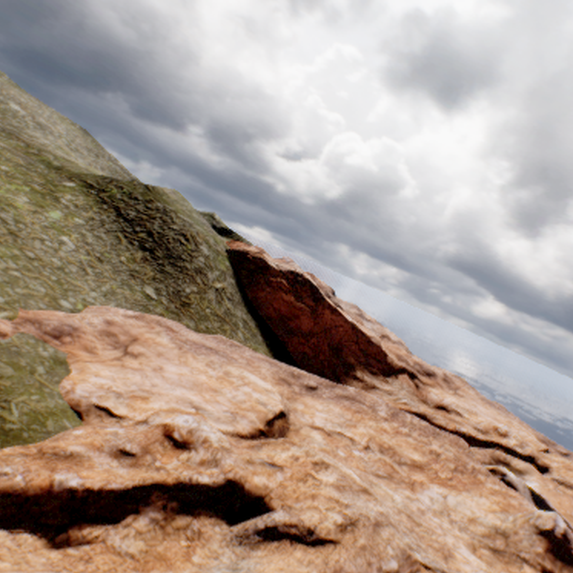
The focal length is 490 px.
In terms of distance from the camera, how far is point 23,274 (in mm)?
31651

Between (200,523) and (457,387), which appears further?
(457,387)

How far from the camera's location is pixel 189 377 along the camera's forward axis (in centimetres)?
3092

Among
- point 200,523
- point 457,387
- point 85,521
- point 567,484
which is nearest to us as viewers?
point 85,521

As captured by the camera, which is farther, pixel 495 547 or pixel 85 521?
pixel 495 547

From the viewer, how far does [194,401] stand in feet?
93.1

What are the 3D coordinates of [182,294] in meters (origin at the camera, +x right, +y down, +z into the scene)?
(-9.26, 0.57, 44.72)

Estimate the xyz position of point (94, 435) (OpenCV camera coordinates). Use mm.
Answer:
(-8207, 6338, 22152)

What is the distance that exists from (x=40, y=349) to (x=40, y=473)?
906 cm

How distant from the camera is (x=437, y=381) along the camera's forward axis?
2602 inches

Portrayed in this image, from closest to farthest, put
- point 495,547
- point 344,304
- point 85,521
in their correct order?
point 85,521, point 495,547, point 344,304

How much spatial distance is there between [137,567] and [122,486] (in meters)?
3.04

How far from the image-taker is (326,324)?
55.8 m

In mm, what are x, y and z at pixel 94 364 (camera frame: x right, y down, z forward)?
(-10535, 4237, 28119)

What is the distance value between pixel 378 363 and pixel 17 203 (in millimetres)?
41017

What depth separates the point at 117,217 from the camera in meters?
47.2

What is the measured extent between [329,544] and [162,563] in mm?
6181

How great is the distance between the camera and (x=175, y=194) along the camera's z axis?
5875cm

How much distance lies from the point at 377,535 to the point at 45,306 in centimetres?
2227

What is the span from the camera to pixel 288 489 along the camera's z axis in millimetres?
22183

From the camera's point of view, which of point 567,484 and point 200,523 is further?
point 567,484

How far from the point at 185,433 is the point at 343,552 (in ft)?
28.0

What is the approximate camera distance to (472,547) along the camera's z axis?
2902 cm
